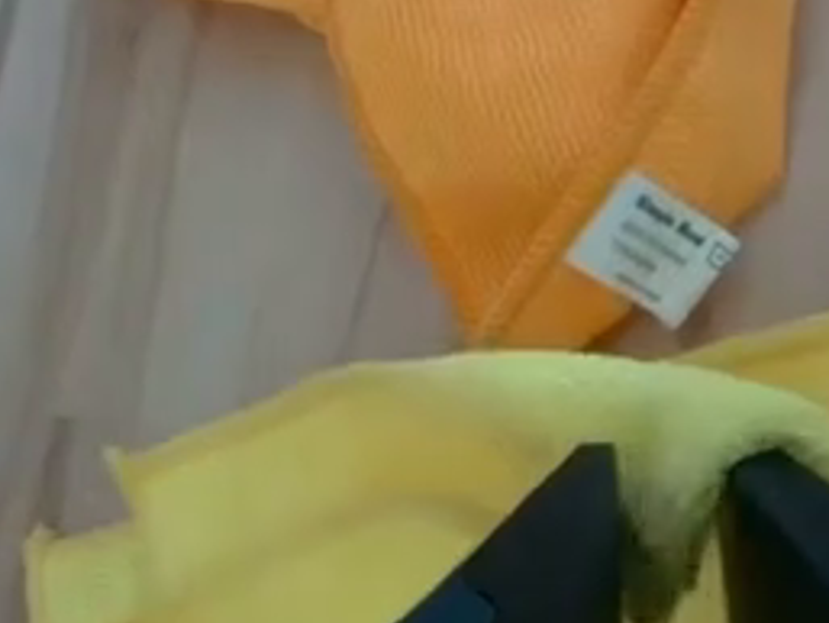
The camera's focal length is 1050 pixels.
The white care tag is roughly 2.5 centimeters across.
The depth of the soft yellow microfiber towel located at 330,498 is 20.4 centimeters.
Measured in 3D, the distance from the soft yellow microfiber towel located at 330,498 to the white care tag located at 653,246 is 8.0 centimeters.
